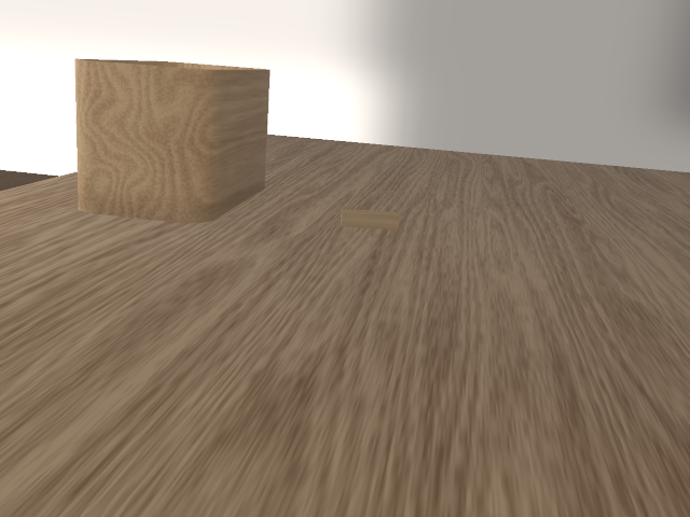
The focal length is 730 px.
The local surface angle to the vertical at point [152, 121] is 0 deg.
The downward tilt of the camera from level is 15 deg.
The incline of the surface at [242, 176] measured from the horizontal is 90 deg.
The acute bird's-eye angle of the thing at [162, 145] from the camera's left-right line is 82 deg.
